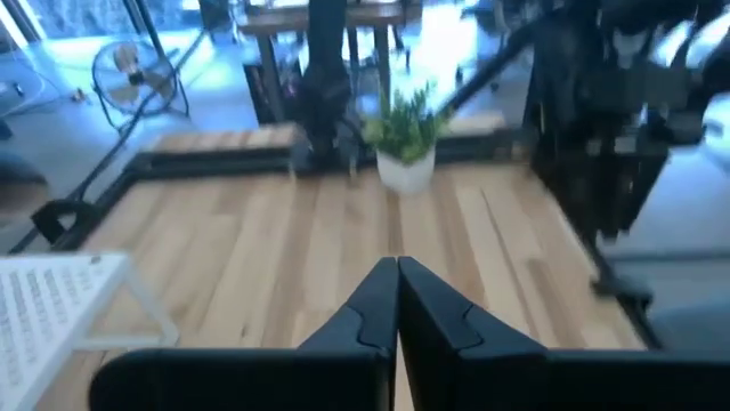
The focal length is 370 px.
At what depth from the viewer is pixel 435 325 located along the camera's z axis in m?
0.07

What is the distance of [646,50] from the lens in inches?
10.83

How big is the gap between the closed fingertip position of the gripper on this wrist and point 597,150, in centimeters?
28.0

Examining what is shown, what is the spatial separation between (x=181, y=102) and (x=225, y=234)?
118.92 inches

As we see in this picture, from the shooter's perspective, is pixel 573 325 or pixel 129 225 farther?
pixel 129 225

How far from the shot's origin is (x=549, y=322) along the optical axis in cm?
40.1

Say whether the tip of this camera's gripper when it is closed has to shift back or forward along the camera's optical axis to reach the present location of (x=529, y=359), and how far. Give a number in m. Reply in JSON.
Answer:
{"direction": "back", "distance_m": 0.072}

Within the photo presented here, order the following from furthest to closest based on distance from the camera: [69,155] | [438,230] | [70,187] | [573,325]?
[69,155] → [70,187] → [438,230] → [573,325]

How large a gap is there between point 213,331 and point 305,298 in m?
0.11

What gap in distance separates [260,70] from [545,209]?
225.3cm

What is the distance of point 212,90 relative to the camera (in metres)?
3.33

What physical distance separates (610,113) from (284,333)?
1.244 feet

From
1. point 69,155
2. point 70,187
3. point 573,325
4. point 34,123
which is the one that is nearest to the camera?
point 573,325

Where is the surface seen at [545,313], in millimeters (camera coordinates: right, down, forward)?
(199, 116, 409)

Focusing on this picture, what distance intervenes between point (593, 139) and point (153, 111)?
3374 mm

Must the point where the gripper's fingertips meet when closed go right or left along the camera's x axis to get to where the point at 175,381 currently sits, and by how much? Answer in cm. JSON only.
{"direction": "left", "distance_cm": 2.8}

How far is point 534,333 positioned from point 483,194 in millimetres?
245

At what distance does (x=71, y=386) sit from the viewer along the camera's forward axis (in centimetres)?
38.6

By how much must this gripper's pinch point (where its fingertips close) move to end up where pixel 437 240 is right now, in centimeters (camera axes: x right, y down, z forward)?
(8.7, 2.4, 40.2)

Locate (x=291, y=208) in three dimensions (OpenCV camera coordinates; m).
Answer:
(-0.122, -0.001, 0.594)

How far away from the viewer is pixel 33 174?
242.8 cm

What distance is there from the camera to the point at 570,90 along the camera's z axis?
309mm

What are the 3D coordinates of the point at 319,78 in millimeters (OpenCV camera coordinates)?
(-71, -195, 549)

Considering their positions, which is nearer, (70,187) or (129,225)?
(129,225)

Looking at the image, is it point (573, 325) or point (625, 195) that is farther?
point (573, 325)

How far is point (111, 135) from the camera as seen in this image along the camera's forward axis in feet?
9.20

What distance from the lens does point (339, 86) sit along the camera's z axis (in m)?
0.56
